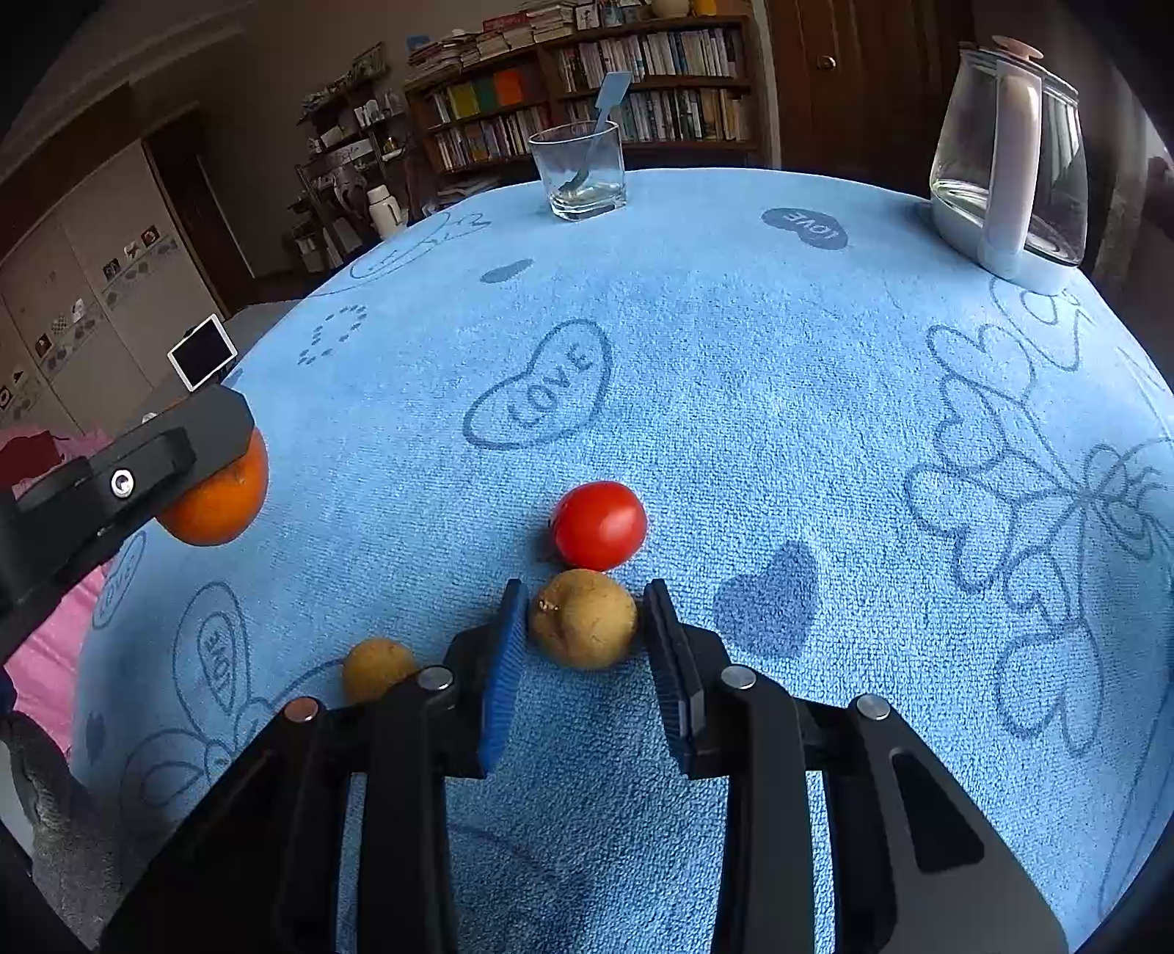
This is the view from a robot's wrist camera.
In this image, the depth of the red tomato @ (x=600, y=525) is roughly 12 cm.
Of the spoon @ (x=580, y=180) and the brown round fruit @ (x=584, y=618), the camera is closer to the brown round fruit.
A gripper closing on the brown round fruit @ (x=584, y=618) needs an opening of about 3 cm.
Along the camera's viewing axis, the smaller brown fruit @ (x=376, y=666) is 11 cm out.
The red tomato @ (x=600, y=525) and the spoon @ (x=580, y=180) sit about 31 cm from each other.
